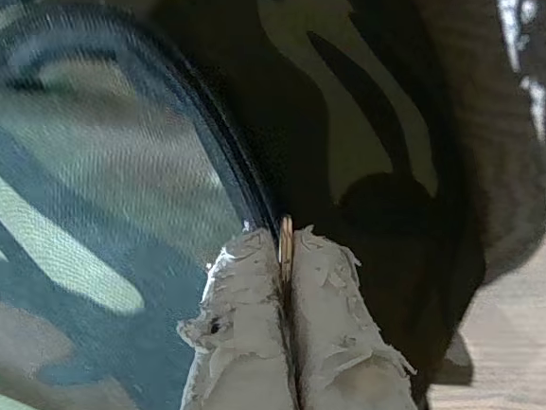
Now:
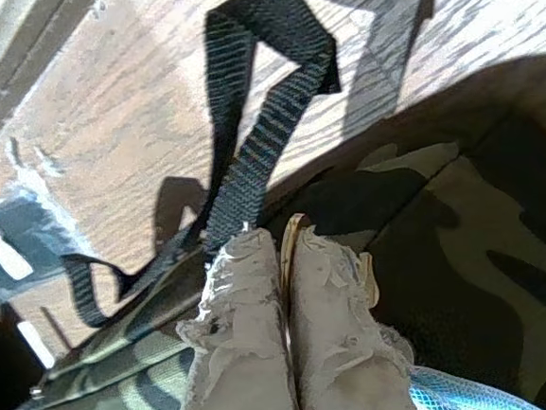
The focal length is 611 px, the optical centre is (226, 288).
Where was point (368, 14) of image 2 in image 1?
out of view
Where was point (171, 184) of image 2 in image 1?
out of view
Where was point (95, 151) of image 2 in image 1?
out of view
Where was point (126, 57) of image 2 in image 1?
out of view
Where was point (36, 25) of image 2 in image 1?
out of view
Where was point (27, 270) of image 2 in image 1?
out of view
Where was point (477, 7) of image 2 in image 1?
out of view
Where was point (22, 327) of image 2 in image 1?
out of view
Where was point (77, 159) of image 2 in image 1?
out of view
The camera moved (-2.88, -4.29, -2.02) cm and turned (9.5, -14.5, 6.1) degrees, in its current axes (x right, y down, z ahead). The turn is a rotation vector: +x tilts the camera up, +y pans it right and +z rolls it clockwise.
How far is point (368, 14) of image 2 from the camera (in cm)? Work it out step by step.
Same point in image 1: out of view, so can't triangulate
Estimated depth ≈ 29.0 cm
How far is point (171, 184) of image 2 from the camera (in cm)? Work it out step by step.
Same point in image 1: out of view, so can't triangulate
Estimated depth ≈ 44.6 cm
